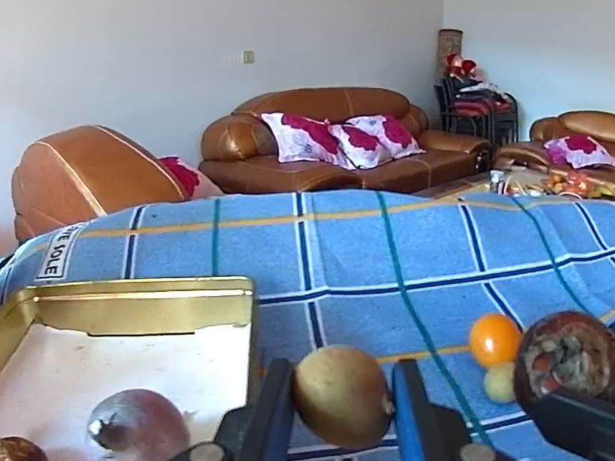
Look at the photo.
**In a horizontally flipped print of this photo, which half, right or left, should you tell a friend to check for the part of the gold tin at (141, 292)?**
right

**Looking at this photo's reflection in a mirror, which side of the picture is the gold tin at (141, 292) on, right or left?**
right

